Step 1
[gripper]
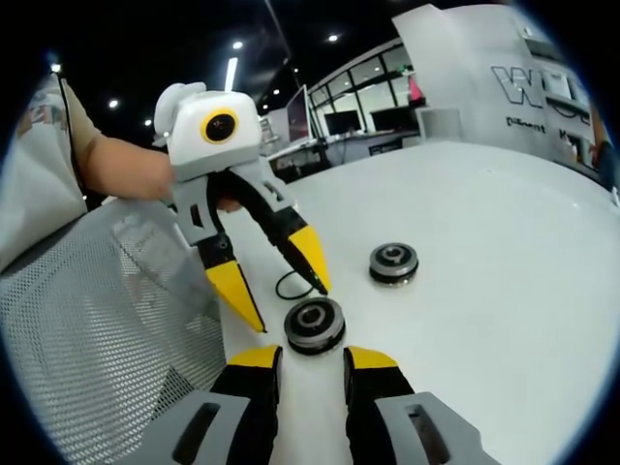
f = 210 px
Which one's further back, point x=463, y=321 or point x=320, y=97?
Point x=320, y=97
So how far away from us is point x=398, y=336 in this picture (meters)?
Roughly 0.121 m
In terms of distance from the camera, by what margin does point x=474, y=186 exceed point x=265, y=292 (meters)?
Roughly 0.082 m
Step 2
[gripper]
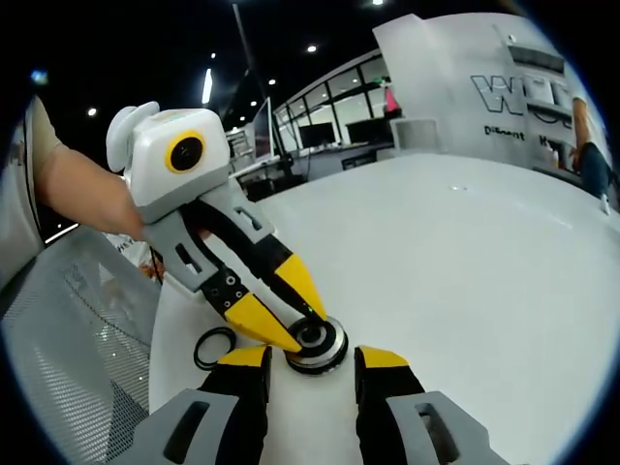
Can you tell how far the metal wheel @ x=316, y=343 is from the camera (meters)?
Roughly 0.118 m
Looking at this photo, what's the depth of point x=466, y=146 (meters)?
Roughly 1.549 m
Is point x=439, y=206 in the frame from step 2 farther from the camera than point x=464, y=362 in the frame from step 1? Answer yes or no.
Yes
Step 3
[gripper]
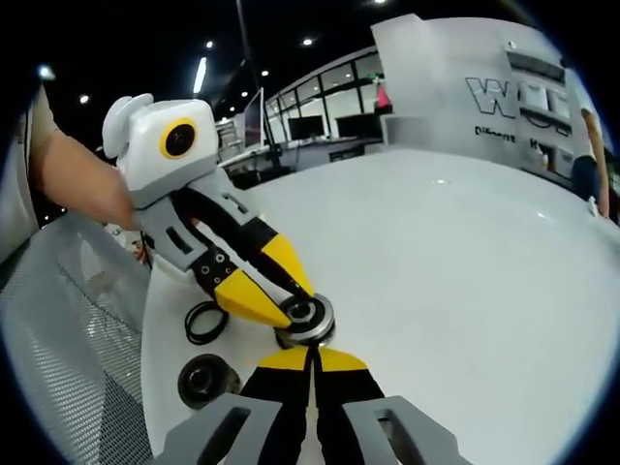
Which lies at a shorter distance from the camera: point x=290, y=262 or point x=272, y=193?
Point x=290, y=262
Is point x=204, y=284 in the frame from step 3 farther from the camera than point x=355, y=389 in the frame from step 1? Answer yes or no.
Yes
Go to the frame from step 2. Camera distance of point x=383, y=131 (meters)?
Roughly 2.460 m
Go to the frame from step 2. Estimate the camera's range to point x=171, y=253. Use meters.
Roughly 0.108 m
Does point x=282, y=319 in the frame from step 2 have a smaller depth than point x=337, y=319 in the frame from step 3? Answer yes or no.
No
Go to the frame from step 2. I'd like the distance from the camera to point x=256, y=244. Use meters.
Roughly 0.134 m
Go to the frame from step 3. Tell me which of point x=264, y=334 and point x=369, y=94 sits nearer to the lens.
Point x=264, y=334
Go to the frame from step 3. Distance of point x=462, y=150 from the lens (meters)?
Roughly 1.614 m
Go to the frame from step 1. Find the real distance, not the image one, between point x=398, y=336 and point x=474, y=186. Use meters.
Roughly 0.344 m
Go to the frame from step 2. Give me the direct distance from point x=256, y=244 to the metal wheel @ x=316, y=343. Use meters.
Roughly 0.075 m
